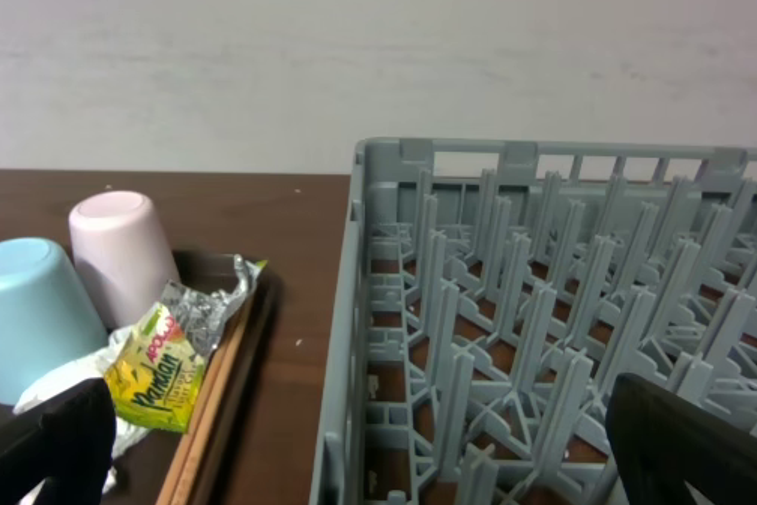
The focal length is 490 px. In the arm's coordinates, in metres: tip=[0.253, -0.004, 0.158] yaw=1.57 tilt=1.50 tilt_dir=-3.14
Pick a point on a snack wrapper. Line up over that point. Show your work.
Snack wrapper: pixel (156, 371)
Going straight down, the gripper lands: below the image
Error right in the image ≈ -0.128 m
Error up in the image ≈ 0.155 m
Image right, in the arm's axes = (cos(yaw), sin(yaw)) = (cos(1.57), sin(1.57)) = (0.001, 1.000)
Image up, in the arm's axes = (-sin(yaw), cos(yaw)) = (-1.000, 0.001)
Move = error right × image right + error up × image up = -0.128 × (0.001, 1.000) + 0.155 × (-1.000, 0.001) = (-0.155, -0.128) m
Target = tip + move = (0.253, -0.004) + (-0.155, -0.128) = (0.098, -0.132) m
Length of the move = √((-0.155)² + (-0.128)²) = 0.201 m
Lined up before the move (within 0.02 m)? 0.201 ≥ 0.02, so no
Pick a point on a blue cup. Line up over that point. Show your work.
Blue cup: pixel (32, 323)
Going straight down, the gripper lands: below the image
Error right in the image ≈ -0.193 m
Error up in the image ≈ 0.155 m
Image right, in the arm's axes = (cos(yaw), sin(yaw)) = (cos(1.57), sin(1.57)) = (0.001, 1.000)
Image up, in the arm's axes = (-sin(yaw), cos(yaw)) = (-1.000, 0.001)
Move = error right × image right + error up × image up = -0.193 × (0.001, 1.000) + 0.155 × (-1.000, 0.001) = (-0.155, -0.193) m
Target = tip + move = (0.253, -0.004) + (-0.155, -0.193) = (0.098, -0.197) m
Length of the move = √((-0.155)² + (-0.193)²) = 0.248 m
Lined up before the move (within 0.02 m)? 0.248 ≥ 0.02, so no
